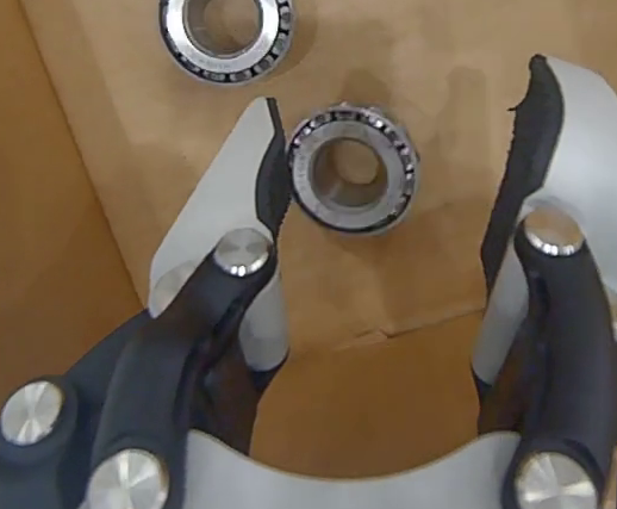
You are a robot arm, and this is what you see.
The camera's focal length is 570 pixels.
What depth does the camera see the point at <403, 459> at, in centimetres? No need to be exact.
14 centimetres
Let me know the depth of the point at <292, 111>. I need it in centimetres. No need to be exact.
17 centimetres
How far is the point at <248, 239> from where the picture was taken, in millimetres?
92 millimetres
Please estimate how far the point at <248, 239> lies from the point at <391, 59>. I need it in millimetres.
89 millimetres
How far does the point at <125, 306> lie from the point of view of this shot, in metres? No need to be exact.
0.19 metres
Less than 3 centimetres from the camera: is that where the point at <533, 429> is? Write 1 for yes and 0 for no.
0
